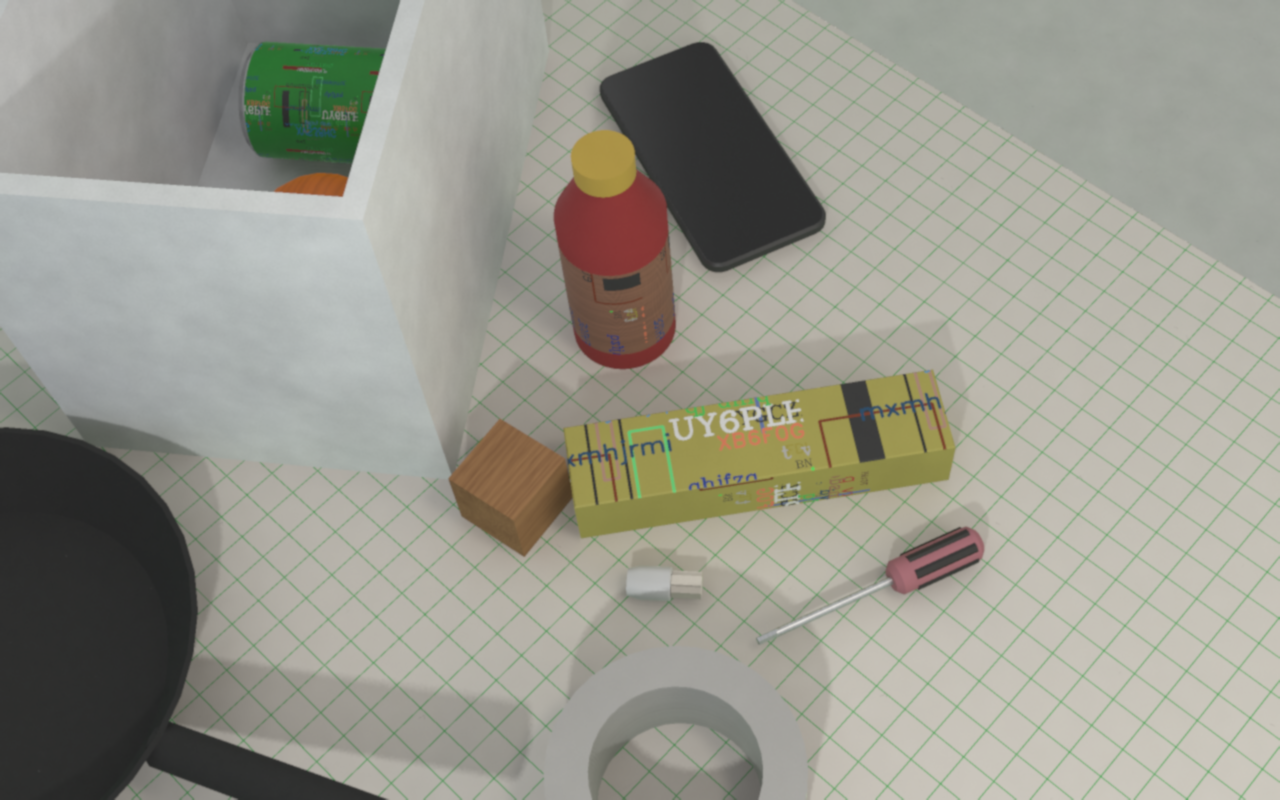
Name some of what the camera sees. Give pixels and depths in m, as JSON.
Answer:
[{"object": "cube", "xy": [511, 487], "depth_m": 0.771}, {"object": "screwdriver", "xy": [908, 572], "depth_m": 0.759}]

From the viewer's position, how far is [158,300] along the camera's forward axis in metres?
0.709

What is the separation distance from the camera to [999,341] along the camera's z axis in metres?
0.844

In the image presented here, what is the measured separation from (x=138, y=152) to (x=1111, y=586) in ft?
1.811

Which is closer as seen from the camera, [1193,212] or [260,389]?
[260,389]

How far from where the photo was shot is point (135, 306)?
2.349 feet

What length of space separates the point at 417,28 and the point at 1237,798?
49.9cm

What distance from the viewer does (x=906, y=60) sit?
1.996m

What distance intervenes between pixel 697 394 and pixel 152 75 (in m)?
0.343

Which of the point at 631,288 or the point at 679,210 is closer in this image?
the point at 631,288

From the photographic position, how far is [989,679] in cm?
74.8

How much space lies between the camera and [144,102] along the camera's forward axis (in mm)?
854

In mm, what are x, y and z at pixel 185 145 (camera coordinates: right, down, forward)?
(-261, -146, 911)

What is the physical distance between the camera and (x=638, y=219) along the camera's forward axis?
0.759 meters

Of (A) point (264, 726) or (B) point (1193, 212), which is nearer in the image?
(A) point (264, 726)

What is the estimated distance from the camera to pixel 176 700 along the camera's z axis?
72.1cm

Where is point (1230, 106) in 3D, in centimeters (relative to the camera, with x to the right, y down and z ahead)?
(71.7, -35.6, 192.5)

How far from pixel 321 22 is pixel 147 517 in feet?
1.123
